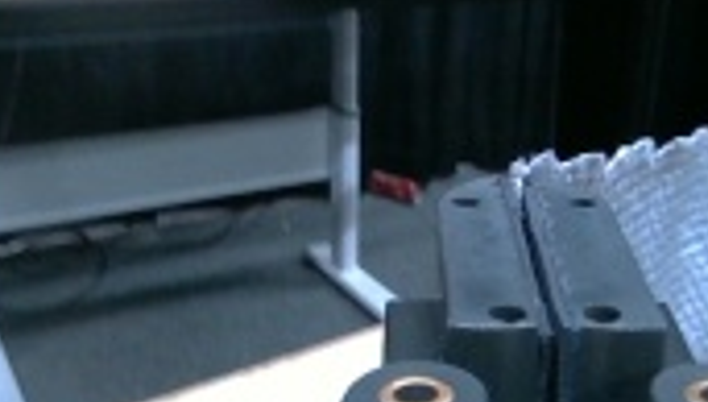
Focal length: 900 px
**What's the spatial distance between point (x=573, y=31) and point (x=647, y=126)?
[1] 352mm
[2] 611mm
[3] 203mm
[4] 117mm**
3

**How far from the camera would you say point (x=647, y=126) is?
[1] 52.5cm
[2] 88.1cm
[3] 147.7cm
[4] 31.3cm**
3

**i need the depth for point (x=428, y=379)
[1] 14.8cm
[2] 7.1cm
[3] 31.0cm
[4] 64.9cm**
2

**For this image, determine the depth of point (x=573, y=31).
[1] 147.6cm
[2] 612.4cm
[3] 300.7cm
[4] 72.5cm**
1

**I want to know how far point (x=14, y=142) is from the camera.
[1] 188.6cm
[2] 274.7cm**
1

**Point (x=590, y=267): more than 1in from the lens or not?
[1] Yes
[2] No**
1

